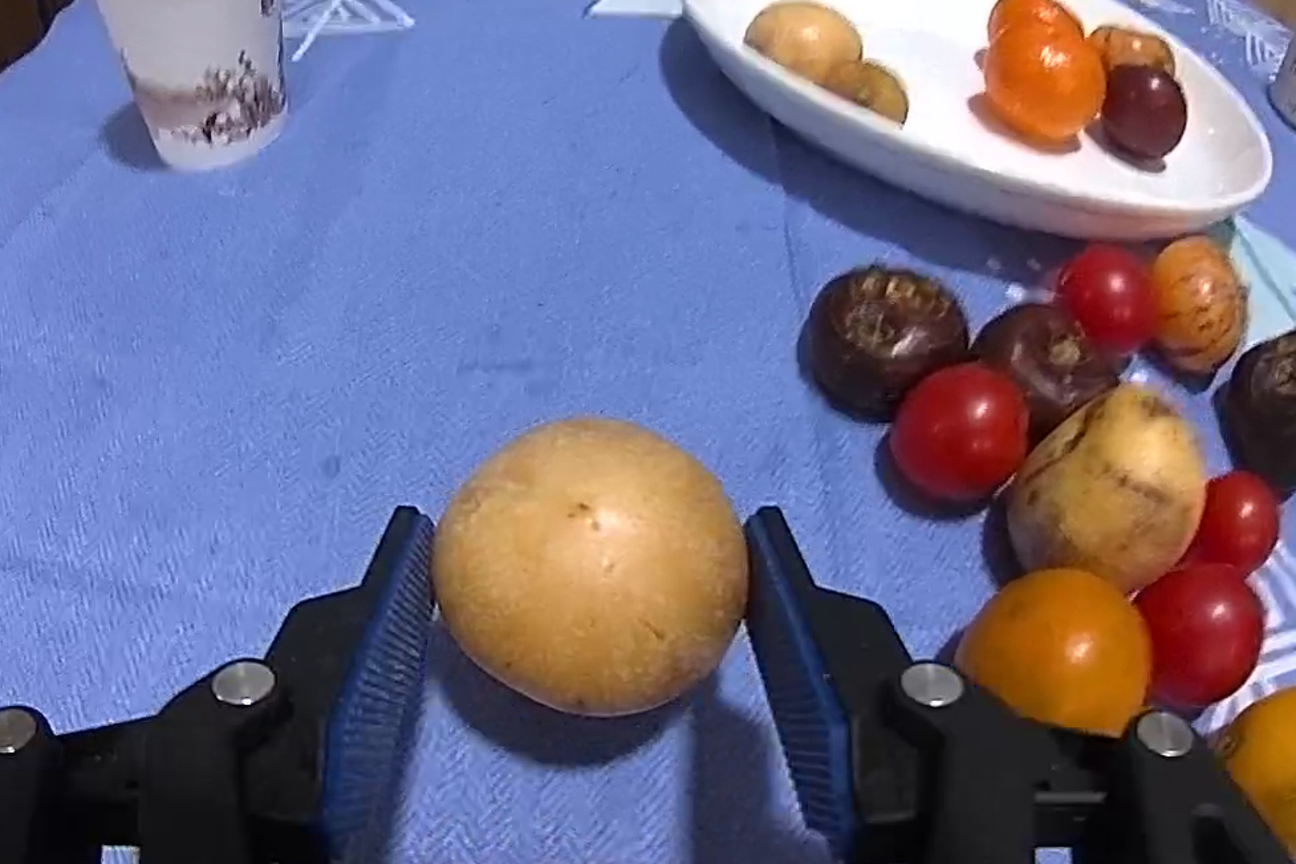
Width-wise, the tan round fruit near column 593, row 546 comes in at 4 centimeters.
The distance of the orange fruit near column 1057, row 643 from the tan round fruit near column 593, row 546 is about 8 centimeters.
